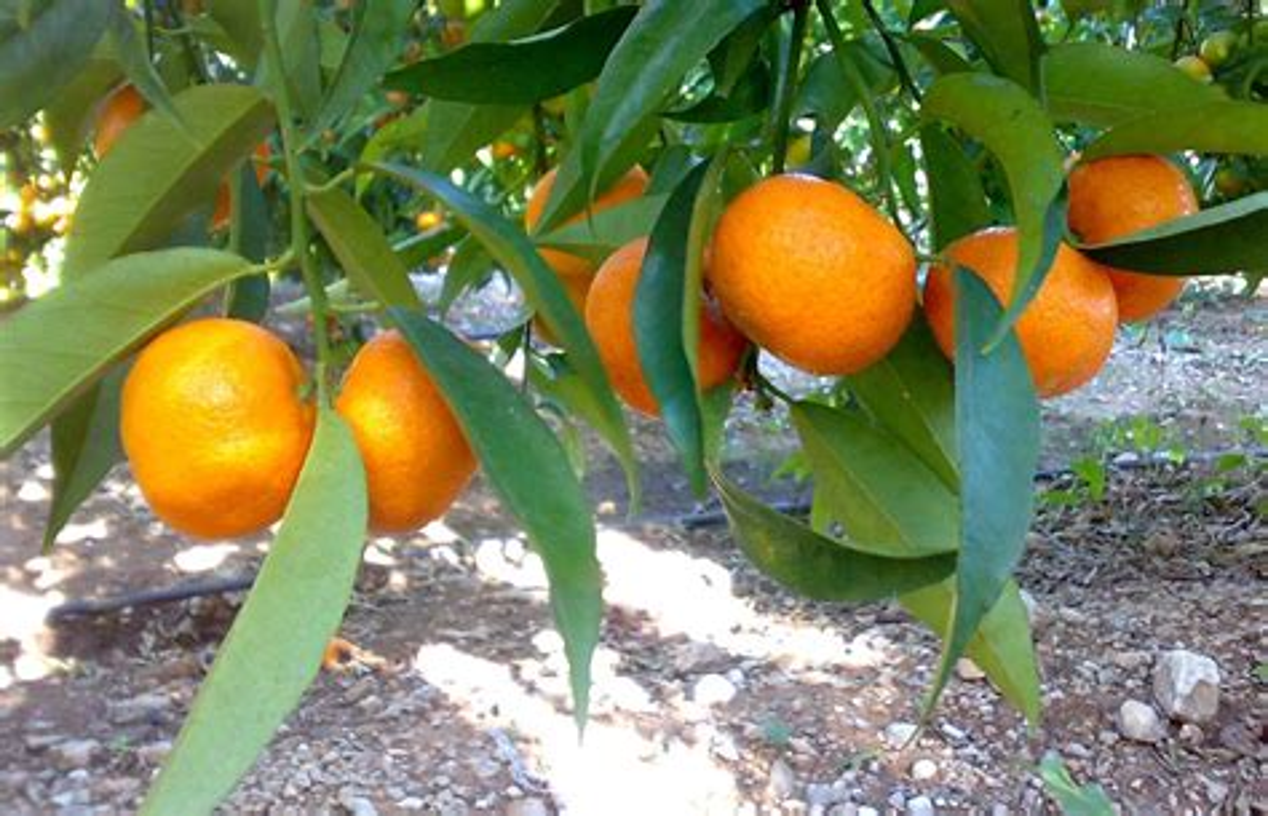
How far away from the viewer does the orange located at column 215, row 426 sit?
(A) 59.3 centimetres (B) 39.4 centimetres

A

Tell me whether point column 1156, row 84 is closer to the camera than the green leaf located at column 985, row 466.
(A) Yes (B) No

B

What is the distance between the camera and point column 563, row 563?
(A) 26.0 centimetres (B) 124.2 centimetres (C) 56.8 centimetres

C

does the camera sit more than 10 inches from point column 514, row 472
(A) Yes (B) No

A

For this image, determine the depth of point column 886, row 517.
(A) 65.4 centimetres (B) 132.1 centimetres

A

